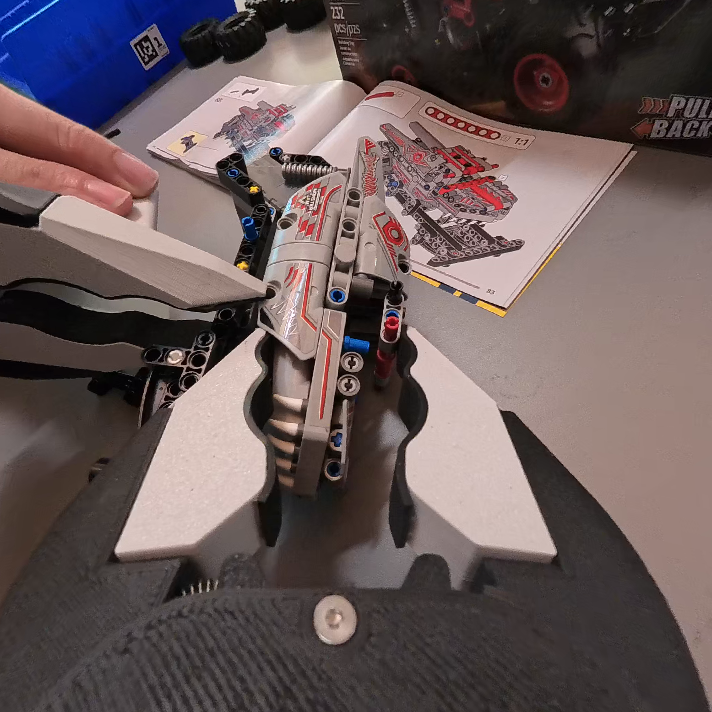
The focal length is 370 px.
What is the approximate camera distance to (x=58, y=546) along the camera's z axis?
0.06m

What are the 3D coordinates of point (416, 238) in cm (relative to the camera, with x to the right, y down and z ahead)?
(3.4, -6.8, 21.8)

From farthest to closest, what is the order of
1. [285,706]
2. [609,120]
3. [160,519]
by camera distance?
[609,120], [160,519], [285,706]

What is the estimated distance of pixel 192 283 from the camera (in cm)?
11.7

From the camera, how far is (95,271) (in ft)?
0.35

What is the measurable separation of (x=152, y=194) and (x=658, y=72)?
234 mm

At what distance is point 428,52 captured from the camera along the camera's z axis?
244mm

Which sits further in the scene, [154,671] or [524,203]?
[524,203]

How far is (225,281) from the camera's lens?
0.400ft

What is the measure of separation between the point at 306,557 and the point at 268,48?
0.51 metres

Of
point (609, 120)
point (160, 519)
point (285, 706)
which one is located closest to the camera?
point (285, 706)

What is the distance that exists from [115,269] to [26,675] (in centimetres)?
9.7

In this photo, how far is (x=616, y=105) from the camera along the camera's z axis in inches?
7.97

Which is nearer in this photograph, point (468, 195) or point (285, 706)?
point (285, 706)

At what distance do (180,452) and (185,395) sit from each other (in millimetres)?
20

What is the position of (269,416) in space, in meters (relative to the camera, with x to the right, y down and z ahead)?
(-0.028, 0.020, 0.116)

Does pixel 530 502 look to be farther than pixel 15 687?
Yes

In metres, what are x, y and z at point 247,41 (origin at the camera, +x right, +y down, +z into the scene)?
(-0.122, -0.345, 0.408)

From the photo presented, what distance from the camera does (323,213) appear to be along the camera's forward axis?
0.478 ft

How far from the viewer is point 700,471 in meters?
0.13

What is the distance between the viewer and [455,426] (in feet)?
0.29

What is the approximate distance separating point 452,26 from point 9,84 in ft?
1.79

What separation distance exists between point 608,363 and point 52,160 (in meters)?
0.22
